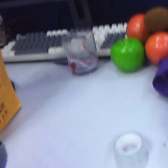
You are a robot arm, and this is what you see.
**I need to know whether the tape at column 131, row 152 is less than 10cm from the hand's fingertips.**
No

